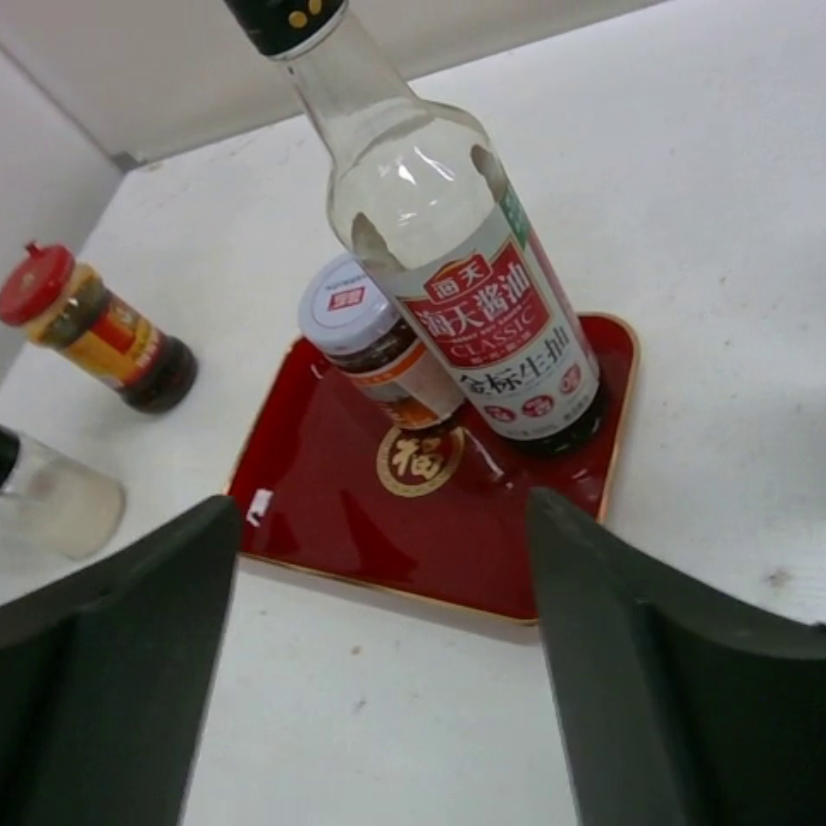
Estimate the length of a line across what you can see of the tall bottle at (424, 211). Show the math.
Physical size: about 6.0 cm
Opposite edges: (349, 249), (503, 173)
Size in the image = sqrt((503 - 349)^2 + (249 - 173)^2) = 172 px
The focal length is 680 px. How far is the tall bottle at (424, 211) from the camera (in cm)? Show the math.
Distance = focal length * physical size / size in the image = 680 * 6.0 / 172 = 23.7 cm
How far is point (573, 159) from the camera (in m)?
0.454
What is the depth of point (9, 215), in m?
0.782
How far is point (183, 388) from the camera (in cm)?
52.6
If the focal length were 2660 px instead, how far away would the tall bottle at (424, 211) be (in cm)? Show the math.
Distance = focal length * physical size / size in the image = 2660 * 6.0 / 172 = 92.8 cm
